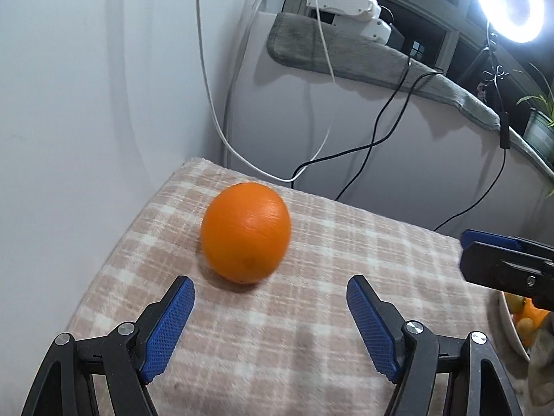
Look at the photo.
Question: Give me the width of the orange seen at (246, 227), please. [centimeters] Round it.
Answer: 6 cm

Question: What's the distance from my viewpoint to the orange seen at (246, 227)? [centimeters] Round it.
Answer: 15 cm

